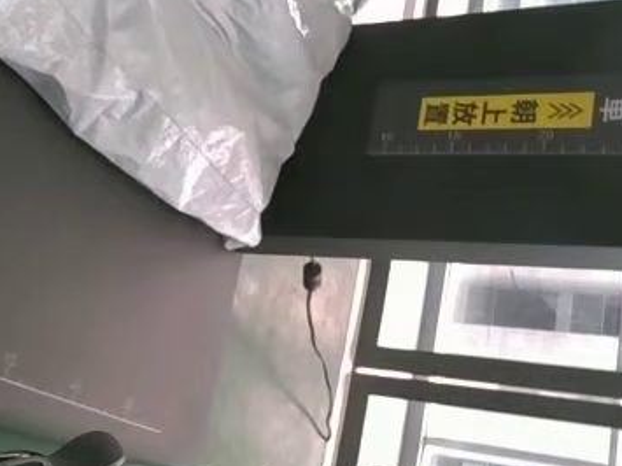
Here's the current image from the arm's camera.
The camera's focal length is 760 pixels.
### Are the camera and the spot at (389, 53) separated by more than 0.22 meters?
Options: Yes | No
Yes

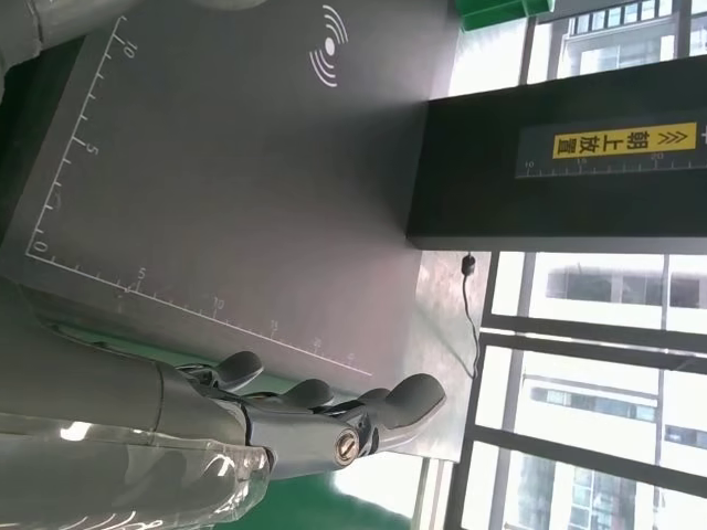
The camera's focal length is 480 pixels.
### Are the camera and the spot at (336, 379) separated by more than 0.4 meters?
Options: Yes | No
No

